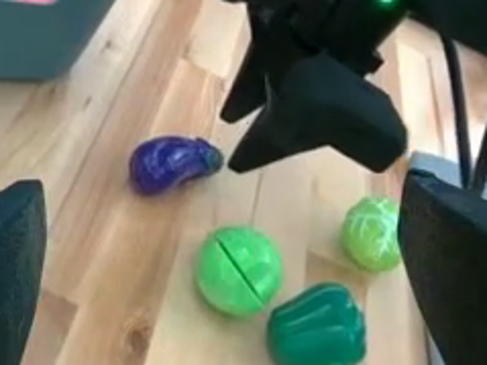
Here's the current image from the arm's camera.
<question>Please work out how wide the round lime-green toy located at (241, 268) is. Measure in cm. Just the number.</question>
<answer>4.9</answer>
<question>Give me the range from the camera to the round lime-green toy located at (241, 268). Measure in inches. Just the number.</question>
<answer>14.6</answer>
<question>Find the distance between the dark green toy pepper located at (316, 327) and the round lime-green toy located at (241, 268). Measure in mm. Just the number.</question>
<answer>53</answer>
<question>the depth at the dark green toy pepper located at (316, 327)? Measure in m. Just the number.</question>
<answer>0.367</answer>
